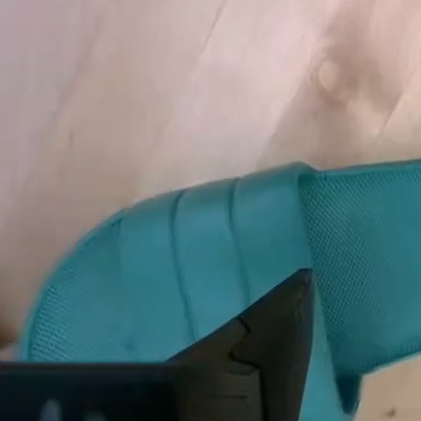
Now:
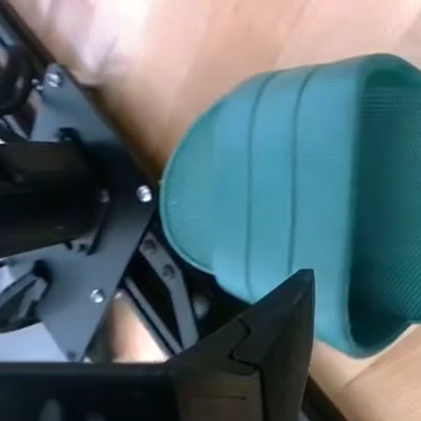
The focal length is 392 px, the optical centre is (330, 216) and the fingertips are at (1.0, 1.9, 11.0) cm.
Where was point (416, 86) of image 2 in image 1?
[314, 181]
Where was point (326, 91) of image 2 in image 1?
[261, 200]
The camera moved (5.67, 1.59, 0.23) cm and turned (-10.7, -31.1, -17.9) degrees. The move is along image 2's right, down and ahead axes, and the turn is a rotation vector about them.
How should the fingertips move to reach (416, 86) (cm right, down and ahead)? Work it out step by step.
In image 1: (314, 181)
Lens distortion: small
With the camera's turn undone = (314, 181) rotated by (10.7, 31.1, 17.9) degrees = (574, 127)
Shift in x = 574 − 416 = 158 px
Pixels from centre = 574 − 330 = 244 px
Depth = (focal length × move right − pixels from centre × move ahead) / shift = (392 × 5.67 − 244 × 0.23) / 158 = (2222.64 − 56.12) / 158 = 2166.52 / 158 = 13.7 cm
Right of the camera = (x − centre x) × depth / focal length = (416 − 330) × 13.7 / 392 = 3.0 cm
Down from the camera = (y − centre y) × depth / focal length = (86 − 216) × 13.7 / 392 = -4.5 cm
Offset = (right, down, depth) − fingertips = (3.0, -4.5, 13.7) − (1.0, 1.9, 11.0) = (2.0, -6.4, 2.7) cm
Between the fingers? no
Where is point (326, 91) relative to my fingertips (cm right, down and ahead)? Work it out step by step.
In image 1: (261, 200)
Lens distortion: small
With the camera's turn undone = (261, 200) rotated by (10.7, 31.1, 17.9) degrees = (502, 135)
Shift in x = 502 − 326 = 176 px
Pixels from centre = 502 − 330 = 172 px
Depth = (focal length × move right − pixels from centre × move ahead) / shift = (392 × 5.67 − 172 × 0.23) / 176 = (2222.64 − 39.56) / 176 = 2183.08 / 176 = 12.4 cm
Right of the camera = (x − centre x) × depth / focal length = (326 − 330) × 12.4 / 392 = -0.1 cm
Down from the camera = (y − centre y) × depth / focal length = (91 − 216) × 12.4 / 392 = -4.0 cm
Offset = (right, down, depth) − fingertips = (-0.1, -4.0, 12.4) − (1.0, 1.9, 11.0) = (-1.1, -5.9, 1.4) cm
Between the fingers? no
